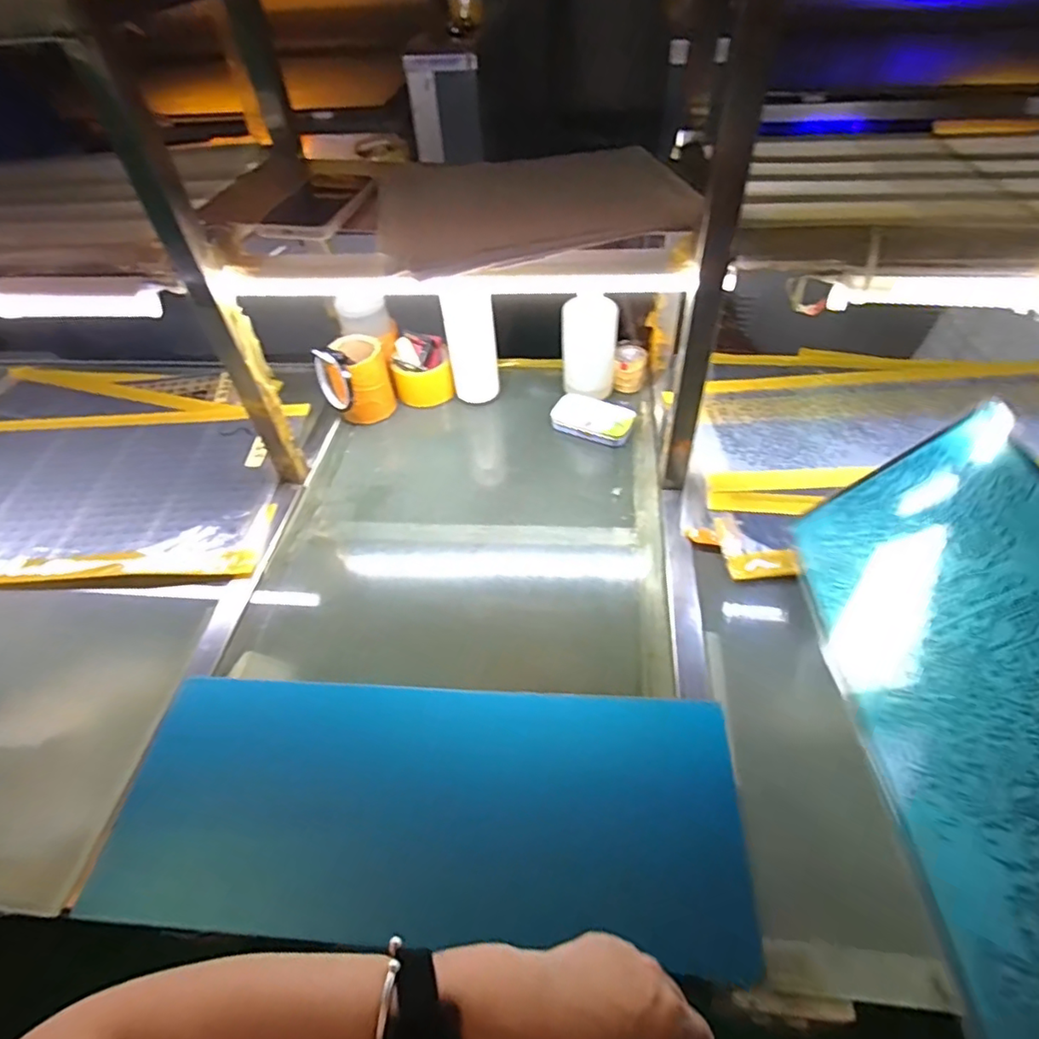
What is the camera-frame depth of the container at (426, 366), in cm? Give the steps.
Opposite edges: (422, 334), (422, 409)
Physical span across the line of sight ~ 11.7 cm
Span in pixels = 409 - 334 = 75 px
Focal length ~ 580 px
Depth = focal length * physical span / span in pixels = 580 * 11.7 / 75 = 90.5 cm
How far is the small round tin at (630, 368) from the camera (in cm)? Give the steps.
Opposite edges: (632, 343), (627, 394)
Physical span across the line of sight ~ 7.8 cm
Span in pixels = sqrt((632 - 627)**2 + (394 - 343)**2) = 51 px
Depth = focal length * physical span / span in pixels = 580 * 7.8 / 51 = 88.7 cm
